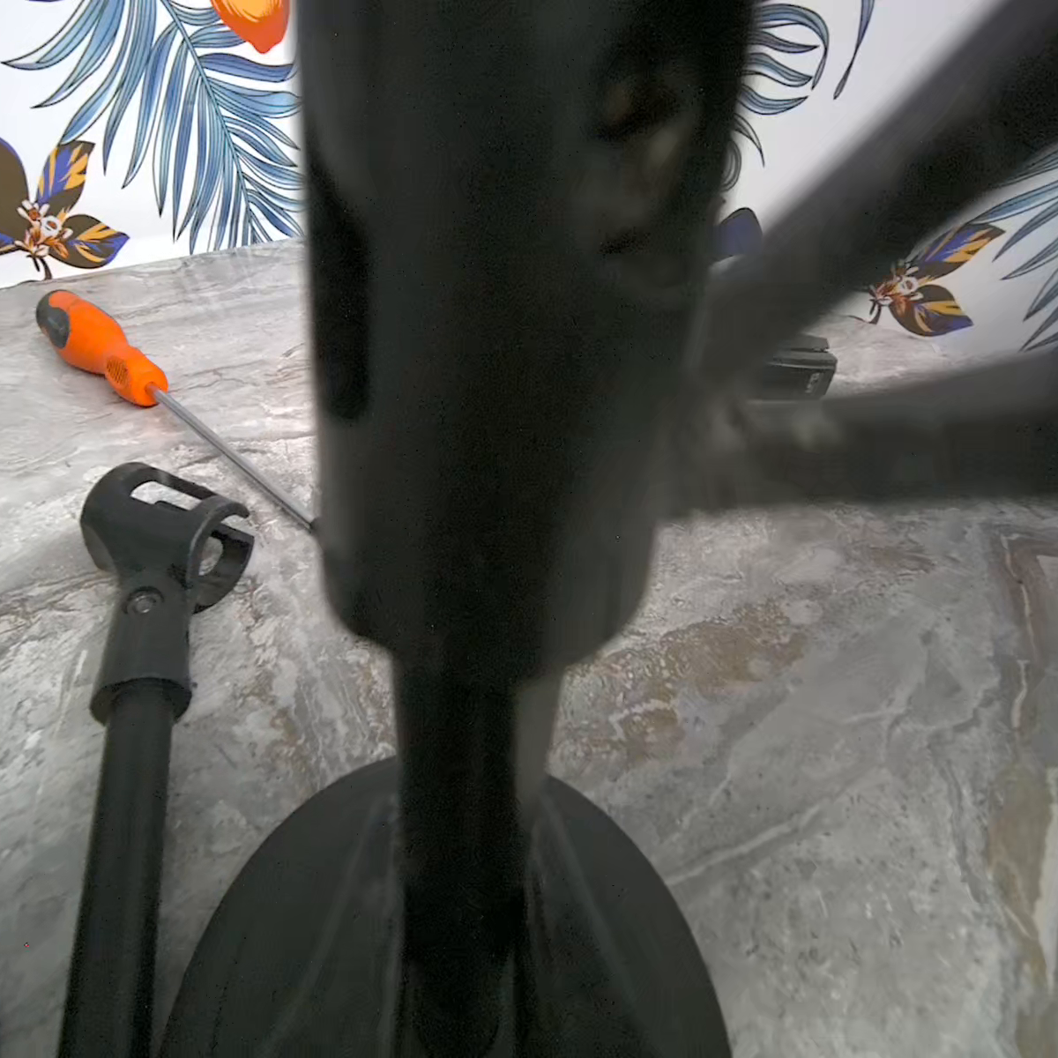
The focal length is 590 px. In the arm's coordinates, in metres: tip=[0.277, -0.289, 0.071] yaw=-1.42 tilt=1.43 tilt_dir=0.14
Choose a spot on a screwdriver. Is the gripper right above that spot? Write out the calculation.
Screwdriver: pixel (89, 339)
Spot straight below the gripper: (446, 993)
Gap right in the picture ~ -0.198 m
Gap up in the picture ~ 0.252 m
Picture right, in the arm's axes = (cos(yaw), sin(yaw)) = (cos(-1.42), sin(-1.42)) = (0.150, -0.989)
Picture up, in the arm's axes = (-sin(yaw), cos(yaw)) = (0.989, 0.150)
Move = gap right * picture right + gap up * picture up = -0.198 * (0.150, -0.989) + 0.252 * (0.989, 0.150) = (0.220, 0.234) m
Target = tip + move = (0.277, -0.289) + (0.220, 0.234) = (0.497, -0.055) m
Distance to move = sqrt(0.220**2 + 0.234**2) = 0.321 m
Lined up (within 0.02 m)? 0.321 >= 0.02, so no
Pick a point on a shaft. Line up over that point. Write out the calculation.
Shaft: pixel (242, 465)
Spot straight below the gripper: (446, 993)
Gap right in the picture ~ -0.098 m
Gap up in the picture ~ 0.177 m
Picture right, in the arm's axes = (cos(yaw), sin(yaw)) = (cos(-1.42), sin(-1.42)) = (0.150, -0.989)
Picture up, in the arm's axes = (-sin(yaw), cos(yaw)) = (0.989, 0.150)
Move = gap right * picture right + gap up * picture up = -0.098 * (0.150, -0.989) + 0.177 * (0.989, 0.150) = (0.160, 0.123) m
Target = tip + move = (0.277, -0.289) + (0.160, 0.123) = (0.437, -0.166) m
Distance to move = sqrt(0.160**2 + 0.123**2) = 0.202 m
Lined up already (within 0.02 m)? 0.202 >= 0.02, so no
